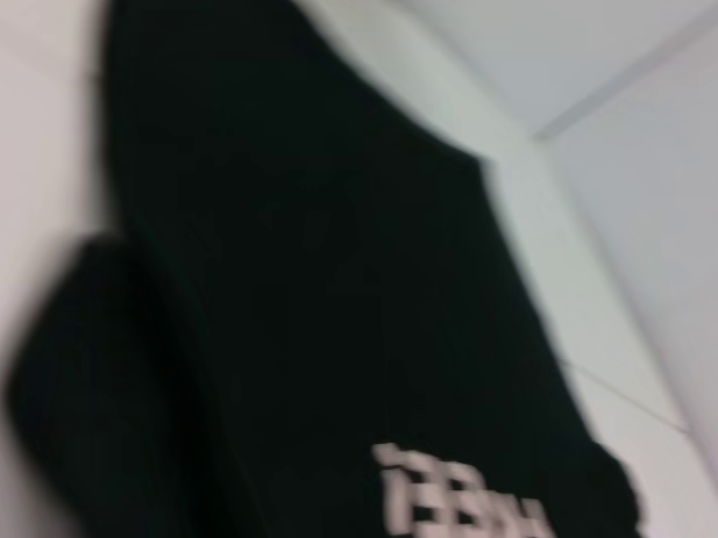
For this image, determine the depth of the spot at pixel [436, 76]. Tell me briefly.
The depth is 90.9 centimeters.

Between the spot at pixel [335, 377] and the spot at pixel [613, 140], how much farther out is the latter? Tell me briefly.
Depth difference is 83.8 centimeters.

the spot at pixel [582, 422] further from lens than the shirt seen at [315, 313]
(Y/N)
Y

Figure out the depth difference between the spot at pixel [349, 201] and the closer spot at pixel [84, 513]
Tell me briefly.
28.1 centimeters behind.

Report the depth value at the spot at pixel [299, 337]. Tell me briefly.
That's 37.3 centimeters.

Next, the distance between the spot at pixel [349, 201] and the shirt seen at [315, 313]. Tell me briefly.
Around 13.7 centimeters.

